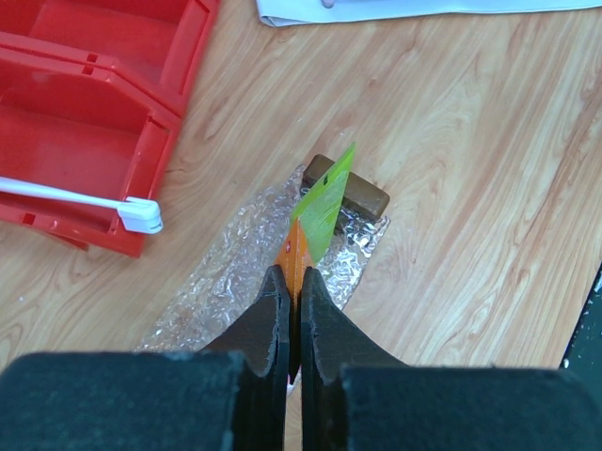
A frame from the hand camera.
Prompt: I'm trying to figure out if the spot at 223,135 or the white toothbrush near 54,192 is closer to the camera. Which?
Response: Of the spot at 223,135 and the white toothbrush near 54,192, the camera is closer to the white toothbrush near 54,192.

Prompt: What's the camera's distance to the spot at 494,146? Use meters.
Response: The camera is separated from the spot at 494,146 by 0.382 m.

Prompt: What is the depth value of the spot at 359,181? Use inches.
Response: The camera sees the spot at 359,181 at a depth of 10.6 in.

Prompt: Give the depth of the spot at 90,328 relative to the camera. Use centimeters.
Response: The distance from the camera to the spot at 90,328 is 31.3 cm.

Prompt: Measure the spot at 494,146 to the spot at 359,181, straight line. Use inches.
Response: The spot at 494,146 and the spot at 359,181 are 7.4 in apart.

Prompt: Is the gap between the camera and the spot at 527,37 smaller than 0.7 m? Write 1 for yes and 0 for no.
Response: 1

